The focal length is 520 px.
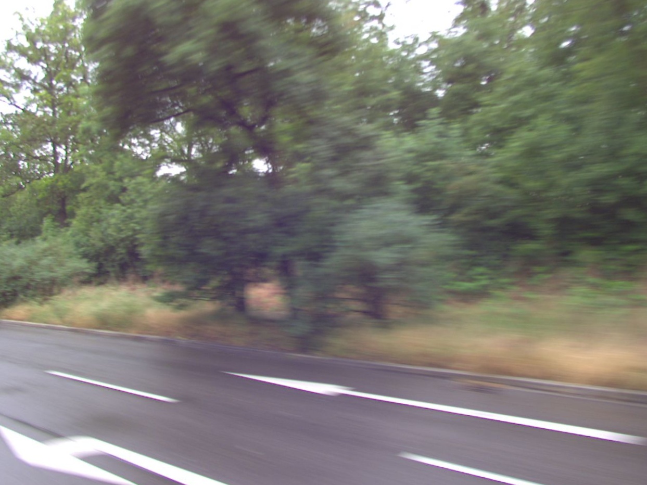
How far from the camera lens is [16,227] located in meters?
36.0

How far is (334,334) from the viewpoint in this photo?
367 inches

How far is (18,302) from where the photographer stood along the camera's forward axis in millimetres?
16190

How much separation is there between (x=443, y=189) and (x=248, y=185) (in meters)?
9.45

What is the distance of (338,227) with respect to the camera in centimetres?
864

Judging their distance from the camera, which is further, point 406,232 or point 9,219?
point 9,219

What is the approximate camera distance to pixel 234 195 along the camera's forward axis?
30.7 feet

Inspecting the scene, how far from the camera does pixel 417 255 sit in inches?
315

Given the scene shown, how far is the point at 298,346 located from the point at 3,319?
1193cm

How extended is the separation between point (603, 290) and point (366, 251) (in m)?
7.12

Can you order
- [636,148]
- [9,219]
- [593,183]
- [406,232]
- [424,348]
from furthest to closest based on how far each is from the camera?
[9,219], [593,183], [636,148], [406,232], [424,348]

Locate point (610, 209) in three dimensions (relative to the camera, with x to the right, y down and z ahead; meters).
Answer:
(7.82, -0.86, 15.28)

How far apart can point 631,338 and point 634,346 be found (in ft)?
0.56

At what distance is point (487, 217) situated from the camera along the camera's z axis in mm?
14839

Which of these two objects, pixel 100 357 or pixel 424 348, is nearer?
pixel 424 348

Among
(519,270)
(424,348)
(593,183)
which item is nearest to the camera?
(424,348)

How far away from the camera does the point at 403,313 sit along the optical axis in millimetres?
10033

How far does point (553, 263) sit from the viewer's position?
45.5 feet

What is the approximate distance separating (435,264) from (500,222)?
5.75 metres

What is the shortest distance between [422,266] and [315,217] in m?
1.98

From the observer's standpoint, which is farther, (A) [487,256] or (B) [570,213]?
(A) [487,256]

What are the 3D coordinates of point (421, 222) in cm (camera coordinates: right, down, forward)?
(156, -31, 862)

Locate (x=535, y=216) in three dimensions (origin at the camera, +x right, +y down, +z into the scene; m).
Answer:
(5.44, -0.65, 14.17)
